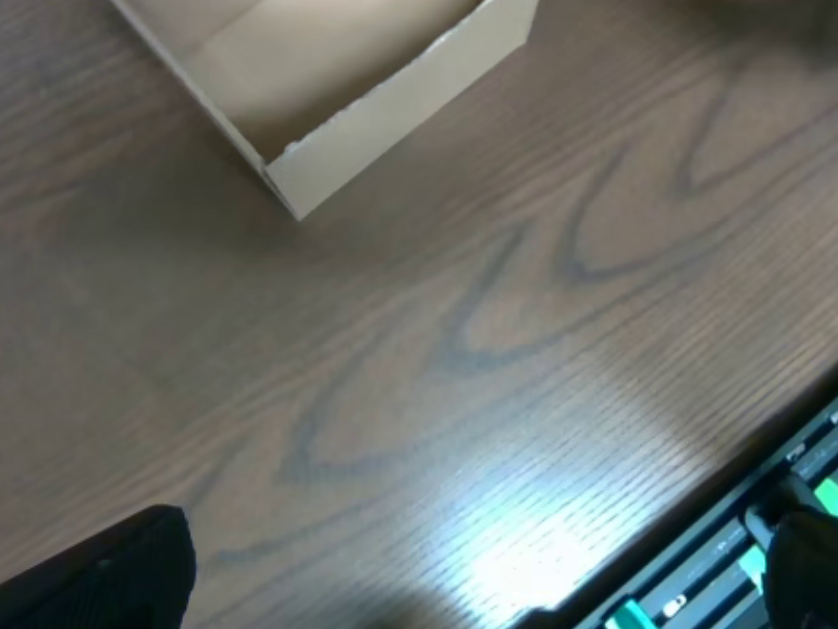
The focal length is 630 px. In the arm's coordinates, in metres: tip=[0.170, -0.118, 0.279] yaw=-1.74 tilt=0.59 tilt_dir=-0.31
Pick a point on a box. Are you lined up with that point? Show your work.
Box: at (320, 60)
Spot straight below the gripper: (427, 440)
Gap right in the picture ≈ -0.073 m
Gap up in the picture ≈ 0.240 m
Picture right, in the arm's axes = (cos(yaw), sin(yaw)) = (cos(-1.74), sin(-1.74)) = (-0.168, -0.986)
Picture up, in the arm's axes = (-sin(yaw), cos(yaw)) = (0.986, -0.168)
Move = gap right * picture right + gap up * picture up = -0.073 * (-0.168, -0.986) + 0.240 * (0.986, -0.168) = (0.249, 0.032) m
New position = tip + move = (0.170, -0.118) + (0.249, 0.032) = (0.419, -0.086) m
Distance to move = sqrt(0.249^2 + 0.032^2) = 0.251 m
Lined up (within 0.02 m)? 0.251 >= 0.02, so no
